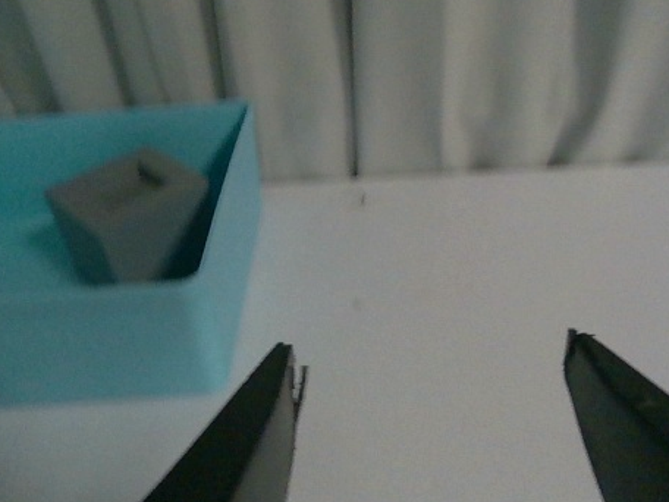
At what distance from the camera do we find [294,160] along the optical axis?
572mm

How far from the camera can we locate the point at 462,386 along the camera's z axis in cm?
37.9

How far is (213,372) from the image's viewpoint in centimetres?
37.6

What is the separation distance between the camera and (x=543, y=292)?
0.440 m

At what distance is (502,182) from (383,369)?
0.257m

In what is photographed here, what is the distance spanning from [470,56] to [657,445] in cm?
47.0

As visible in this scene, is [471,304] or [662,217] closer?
[471,304]

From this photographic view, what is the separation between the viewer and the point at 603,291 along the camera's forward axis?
0.434 meters

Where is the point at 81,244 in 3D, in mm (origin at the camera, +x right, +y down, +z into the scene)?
(-186, -5, 436)

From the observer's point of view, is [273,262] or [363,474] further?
[273,262]

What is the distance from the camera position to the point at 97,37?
1.624ft

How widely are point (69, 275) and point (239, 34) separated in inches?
9.71

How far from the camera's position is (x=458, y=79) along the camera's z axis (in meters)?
0.505

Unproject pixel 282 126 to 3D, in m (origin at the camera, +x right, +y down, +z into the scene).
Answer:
(-0.048, -0.117, 0.545)

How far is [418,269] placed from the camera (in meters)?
0.473

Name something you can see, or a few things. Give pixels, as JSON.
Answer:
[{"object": "box", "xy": [52, 332]}]

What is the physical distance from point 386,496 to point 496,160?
362mm

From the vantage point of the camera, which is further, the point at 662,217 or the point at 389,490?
the point at 662,217
